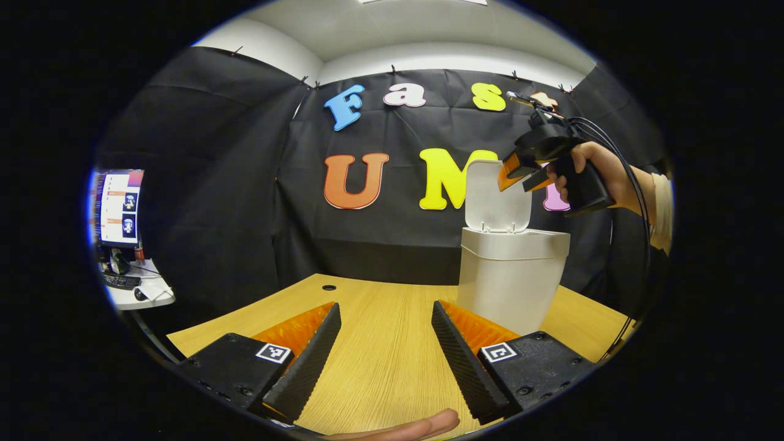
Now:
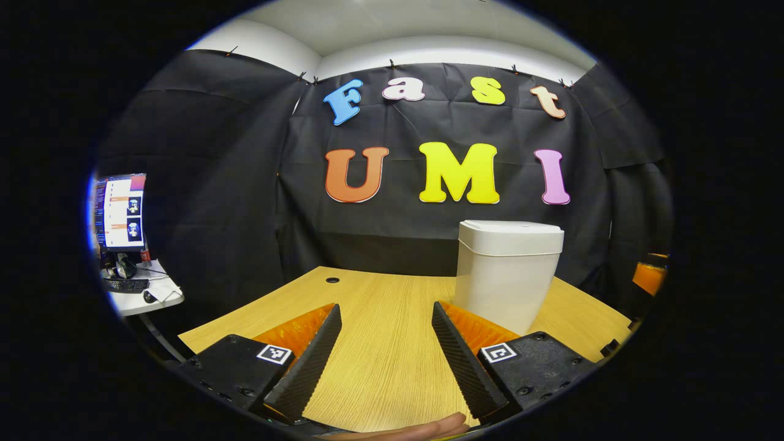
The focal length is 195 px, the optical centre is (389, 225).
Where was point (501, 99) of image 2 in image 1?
[501, 105]
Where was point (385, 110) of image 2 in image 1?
[386, 116]
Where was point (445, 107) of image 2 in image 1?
[446, 113]
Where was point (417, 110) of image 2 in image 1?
[418, 116]
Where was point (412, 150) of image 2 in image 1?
[412, 157]
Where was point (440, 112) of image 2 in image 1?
[441, 118]
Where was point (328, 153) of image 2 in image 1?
[327, 158]
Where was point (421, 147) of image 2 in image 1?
[422, 153]
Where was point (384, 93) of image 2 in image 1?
[386, 99]
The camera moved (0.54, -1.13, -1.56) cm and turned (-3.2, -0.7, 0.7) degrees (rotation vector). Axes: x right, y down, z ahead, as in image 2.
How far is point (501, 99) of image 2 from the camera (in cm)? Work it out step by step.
Same point in image 1: (501, 105)
Lens distortion: too large to triangulate
Depth by eye ≈ 64.7 cm
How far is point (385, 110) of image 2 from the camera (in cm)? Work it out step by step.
Same point in image 1: (386, 116)
Lens distortion: too large to triangulate
Depth by eye ≈ 77.9 cm
